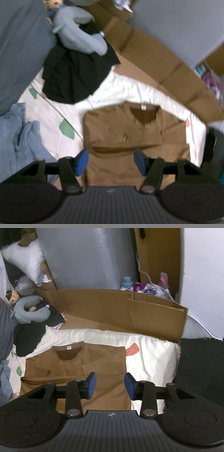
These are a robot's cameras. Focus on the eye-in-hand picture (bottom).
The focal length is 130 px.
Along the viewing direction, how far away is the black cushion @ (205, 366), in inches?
roughly 13.6 inches
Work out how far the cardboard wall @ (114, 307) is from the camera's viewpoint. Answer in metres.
roughly 0.604 metres
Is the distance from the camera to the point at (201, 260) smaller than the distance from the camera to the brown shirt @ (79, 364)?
yes
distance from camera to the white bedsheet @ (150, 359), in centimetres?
roughly 50.1 centimetres
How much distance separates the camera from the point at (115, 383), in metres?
roughly 0.465 metres
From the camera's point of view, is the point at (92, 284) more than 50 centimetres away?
yes
